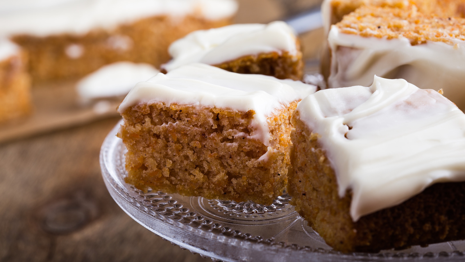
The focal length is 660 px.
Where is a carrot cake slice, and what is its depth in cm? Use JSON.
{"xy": [210, 133], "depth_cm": 25.4}
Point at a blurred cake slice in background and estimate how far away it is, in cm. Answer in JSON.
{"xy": [242, 49], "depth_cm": 28.6}
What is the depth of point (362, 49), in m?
0.27
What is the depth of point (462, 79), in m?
0.26
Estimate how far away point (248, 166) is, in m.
0.26
